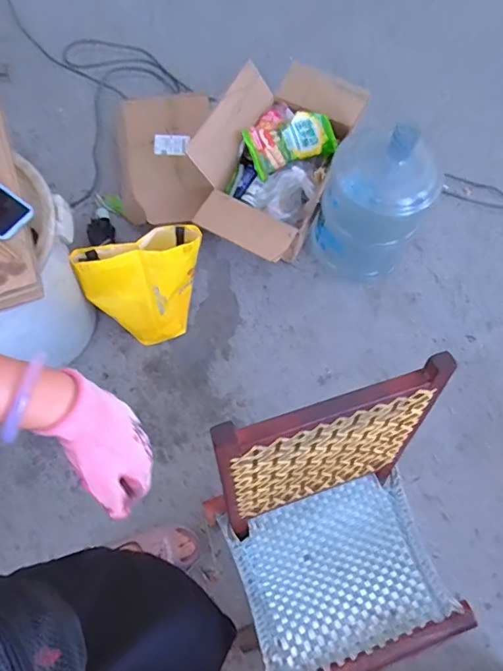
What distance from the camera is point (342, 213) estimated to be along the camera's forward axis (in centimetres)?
122.1

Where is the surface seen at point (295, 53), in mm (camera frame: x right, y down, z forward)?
(183, -1177, 2022)

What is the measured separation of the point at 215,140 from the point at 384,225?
0.508 metres

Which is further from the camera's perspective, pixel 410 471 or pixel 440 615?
pixel 410 471

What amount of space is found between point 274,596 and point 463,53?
1.991m

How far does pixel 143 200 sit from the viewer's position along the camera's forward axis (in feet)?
4.762

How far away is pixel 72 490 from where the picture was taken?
1180 millimetres

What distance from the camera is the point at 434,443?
1229mm

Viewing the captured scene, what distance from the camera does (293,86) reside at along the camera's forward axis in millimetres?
1452

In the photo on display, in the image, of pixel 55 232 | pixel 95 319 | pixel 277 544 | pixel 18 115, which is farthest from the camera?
pixel 18 115

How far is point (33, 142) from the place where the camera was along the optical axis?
150.0 cm

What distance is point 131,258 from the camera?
1113 mm

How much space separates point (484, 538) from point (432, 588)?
1.665 ft

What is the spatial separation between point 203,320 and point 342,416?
0.835 metres

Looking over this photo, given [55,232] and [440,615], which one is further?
[55,232]

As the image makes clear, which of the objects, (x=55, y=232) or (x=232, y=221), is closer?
(x=55, y=232)

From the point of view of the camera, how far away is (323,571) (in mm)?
798

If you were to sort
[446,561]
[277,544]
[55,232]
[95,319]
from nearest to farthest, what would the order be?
[277,544], [55,232], [446,561], [95,319]

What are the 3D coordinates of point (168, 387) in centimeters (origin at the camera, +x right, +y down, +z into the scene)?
(-22.0, 13.9, 128.6)

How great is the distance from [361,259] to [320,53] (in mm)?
1225

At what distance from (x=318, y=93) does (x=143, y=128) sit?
20.73 inches

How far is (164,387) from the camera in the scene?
1.287m

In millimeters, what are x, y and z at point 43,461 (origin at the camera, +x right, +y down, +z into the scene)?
(-521, 313, 1208)
